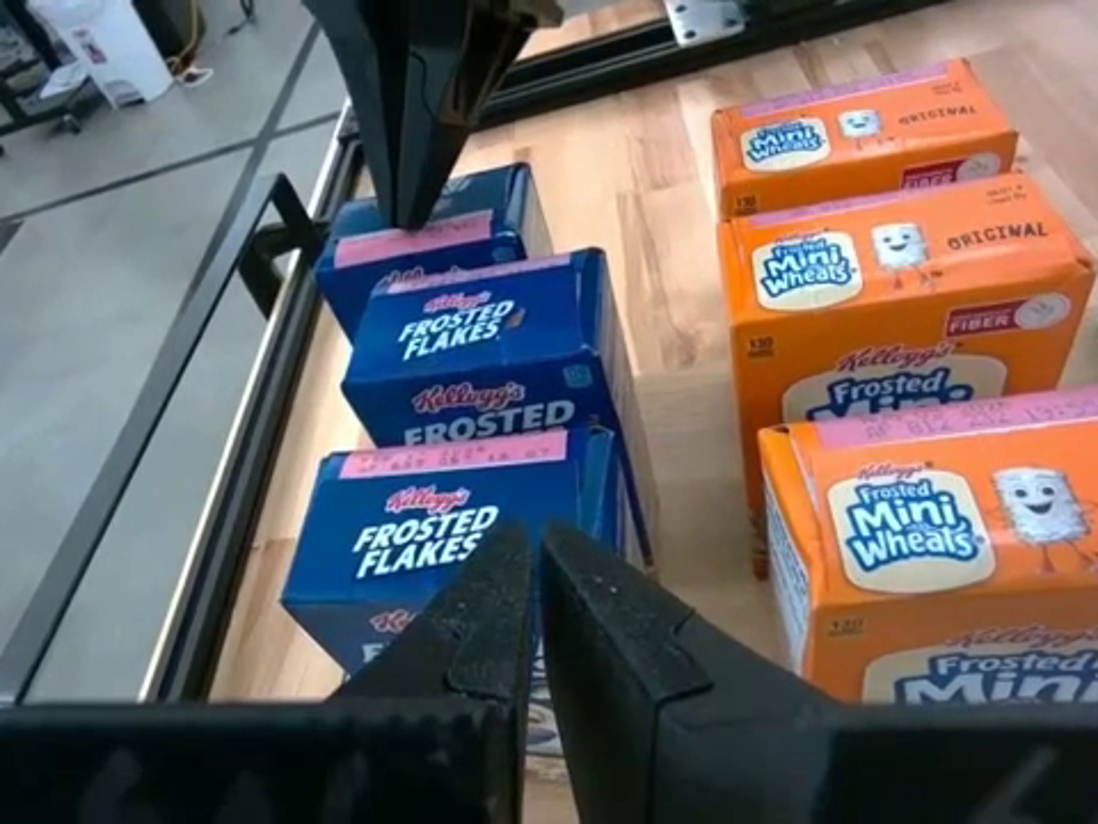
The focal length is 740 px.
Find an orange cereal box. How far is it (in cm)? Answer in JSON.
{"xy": [909, 129], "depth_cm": 19.6}
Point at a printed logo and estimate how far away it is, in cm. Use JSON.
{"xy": [808, 266], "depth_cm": 17.2}
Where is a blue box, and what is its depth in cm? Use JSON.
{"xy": [488, 225], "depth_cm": 23.0}
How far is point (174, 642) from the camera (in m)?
0.357
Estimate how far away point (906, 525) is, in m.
0.125
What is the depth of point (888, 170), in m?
0.197
